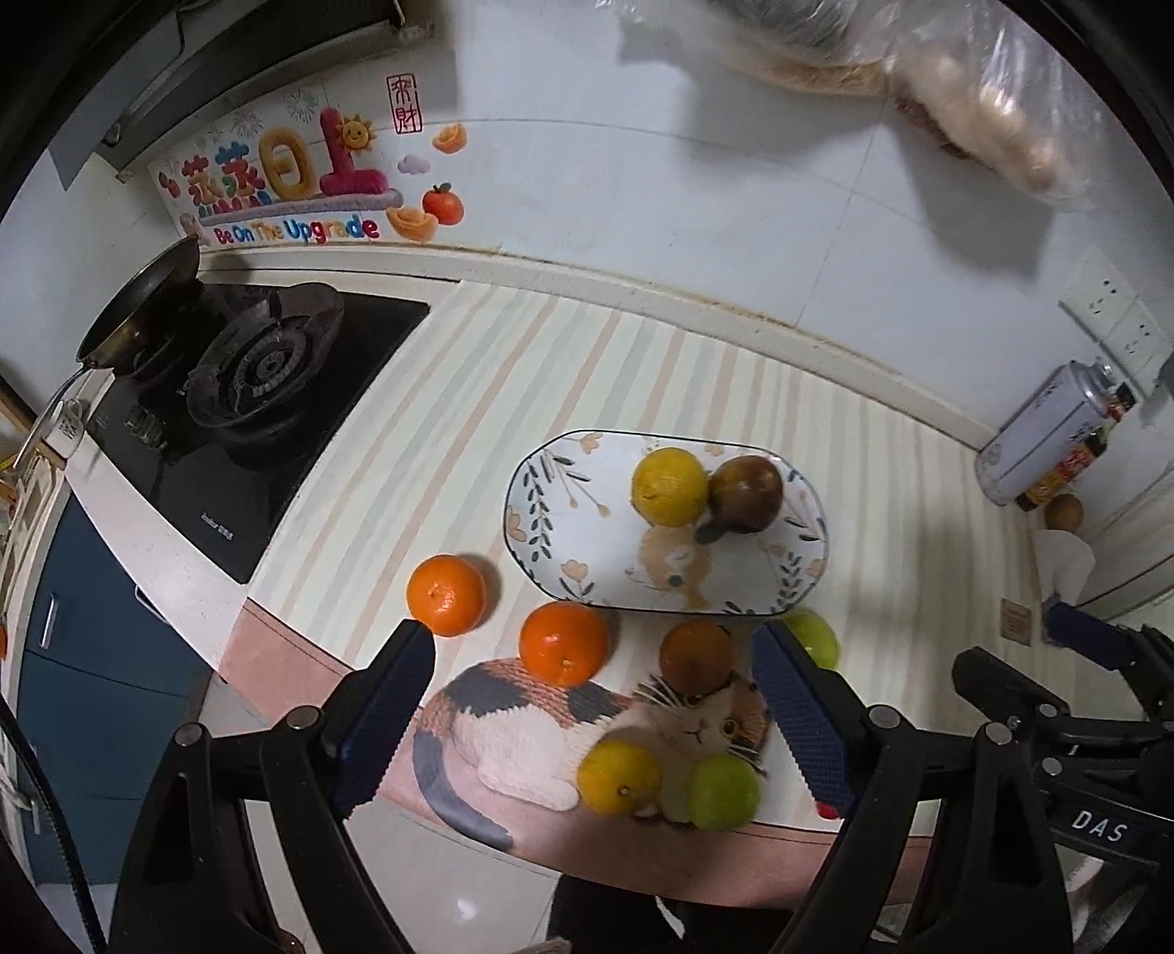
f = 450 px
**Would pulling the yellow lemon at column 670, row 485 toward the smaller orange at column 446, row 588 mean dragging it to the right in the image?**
No.

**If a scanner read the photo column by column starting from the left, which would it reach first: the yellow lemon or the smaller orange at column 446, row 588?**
The smaller orange.

